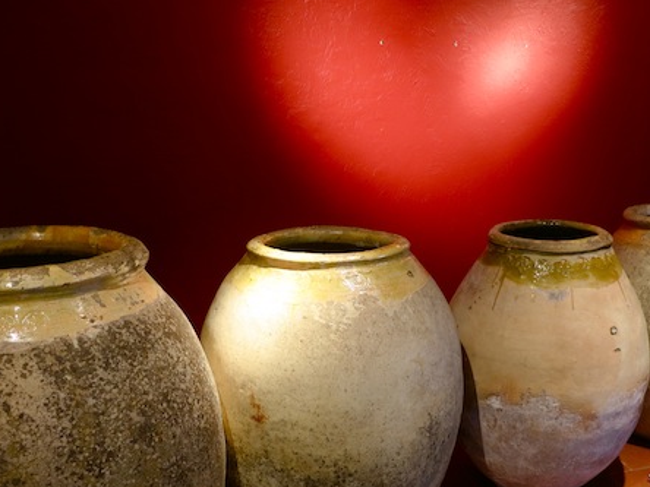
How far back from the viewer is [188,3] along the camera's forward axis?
3.06m

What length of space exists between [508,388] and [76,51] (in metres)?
2.15

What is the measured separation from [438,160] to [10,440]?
2.43 meters

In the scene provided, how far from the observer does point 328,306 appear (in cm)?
225

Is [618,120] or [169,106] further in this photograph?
[618,120]

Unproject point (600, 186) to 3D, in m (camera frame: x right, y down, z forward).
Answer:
(1.50, -0.31, 3.87)

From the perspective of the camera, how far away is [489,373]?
8.99 feet

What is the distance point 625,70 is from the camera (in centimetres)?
377

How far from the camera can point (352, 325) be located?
2.22 meters

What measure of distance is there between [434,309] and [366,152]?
3.99 ft

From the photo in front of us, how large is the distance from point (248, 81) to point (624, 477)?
244 centimetres

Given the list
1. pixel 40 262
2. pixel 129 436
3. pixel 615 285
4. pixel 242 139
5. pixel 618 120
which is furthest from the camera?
pixel 618 120

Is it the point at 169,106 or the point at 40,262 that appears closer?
the point at 40,262

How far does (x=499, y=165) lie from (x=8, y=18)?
2.25 metres

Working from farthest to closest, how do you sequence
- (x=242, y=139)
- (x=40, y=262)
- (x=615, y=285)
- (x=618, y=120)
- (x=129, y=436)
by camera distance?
1. (x=618, y=120)
2. (x=242, y=139)
3. (x=615, y=285)
4. (x=40, y=262)
5. (x=129, y=436)

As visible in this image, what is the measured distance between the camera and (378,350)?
2216 millimetres

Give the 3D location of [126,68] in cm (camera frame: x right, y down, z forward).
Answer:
(-80, -71, 306)

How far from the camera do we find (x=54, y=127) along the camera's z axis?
9.98 feet

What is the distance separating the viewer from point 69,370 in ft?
5.57

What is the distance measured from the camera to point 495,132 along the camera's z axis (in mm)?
3579

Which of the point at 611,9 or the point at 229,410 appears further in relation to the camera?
the point at 611,9

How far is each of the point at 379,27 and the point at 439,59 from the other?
1.09 feet

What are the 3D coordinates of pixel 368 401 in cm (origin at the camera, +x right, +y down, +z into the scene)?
(13, 48, 220)
